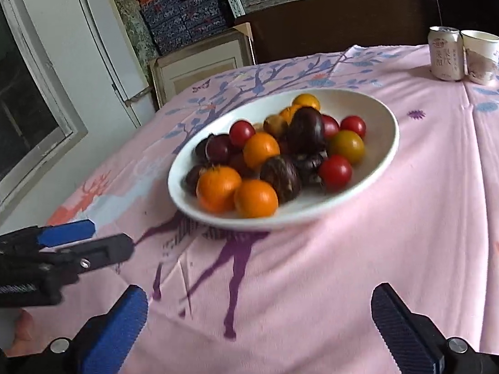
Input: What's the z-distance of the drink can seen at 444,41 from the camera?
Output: 31.8 cm
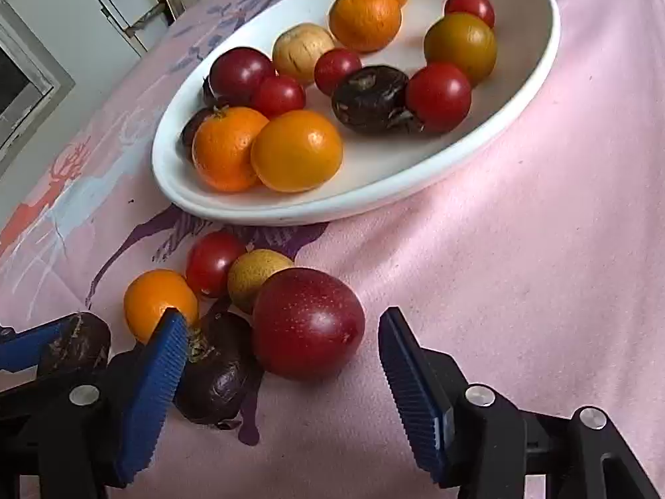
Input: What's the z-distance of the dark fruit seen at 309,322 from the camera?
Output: 11.9 cm
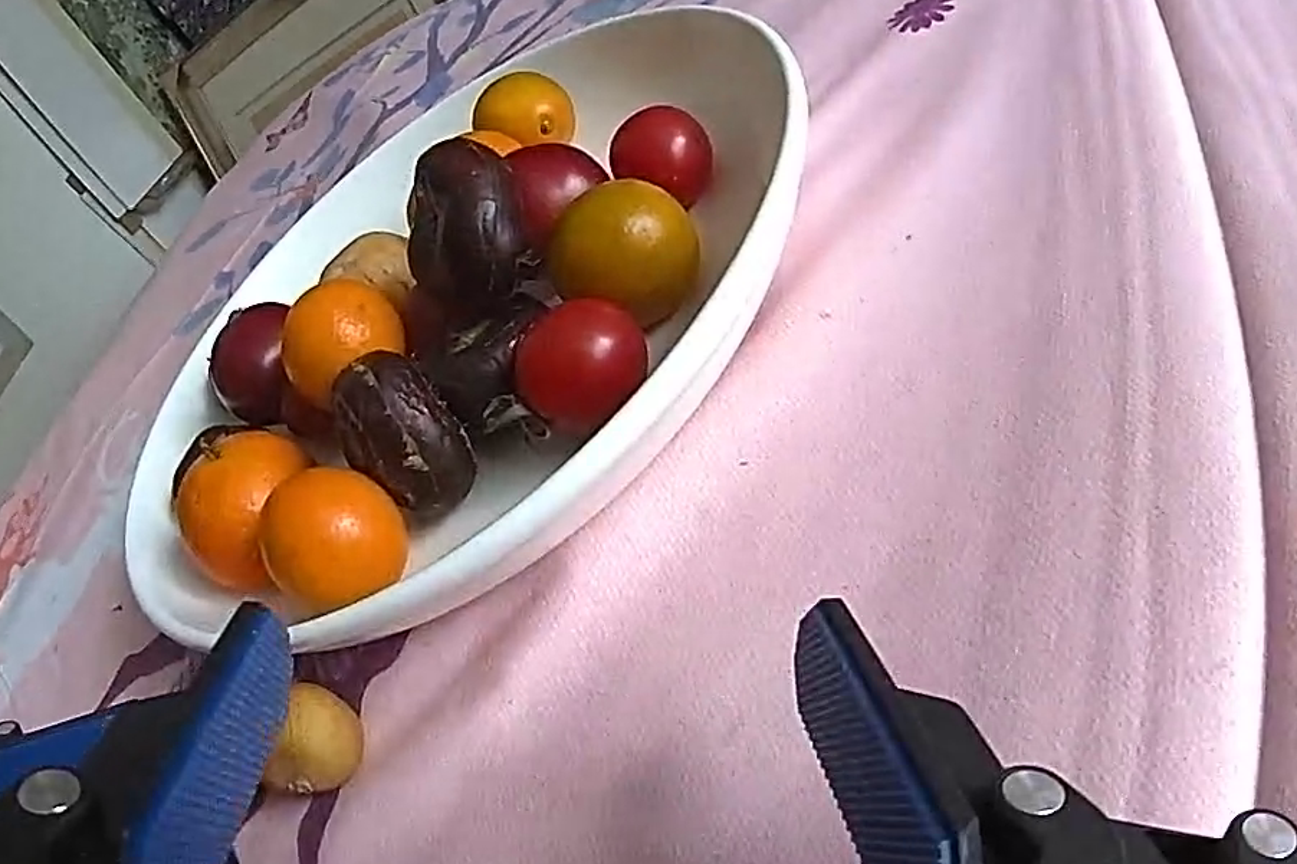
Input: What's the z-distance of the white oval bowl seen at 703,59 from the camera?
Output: 26.7 cm
